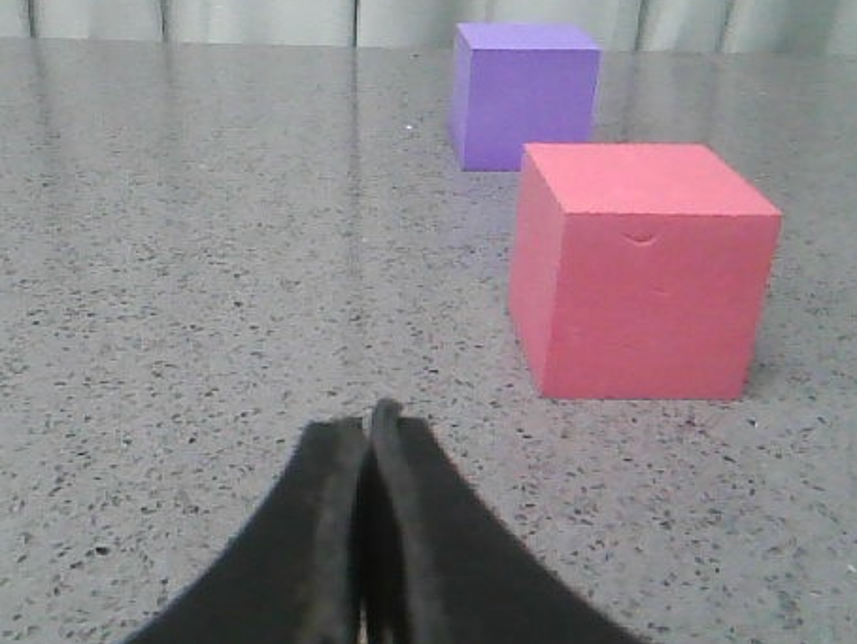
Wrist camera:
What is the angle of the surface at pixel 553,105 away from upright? About 1°
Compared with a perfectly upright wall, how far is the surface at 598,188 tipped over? About 89°
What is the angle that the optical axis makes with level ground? About 29°
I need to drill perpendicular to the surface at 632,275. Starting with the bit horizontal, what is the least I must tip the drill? About 0°
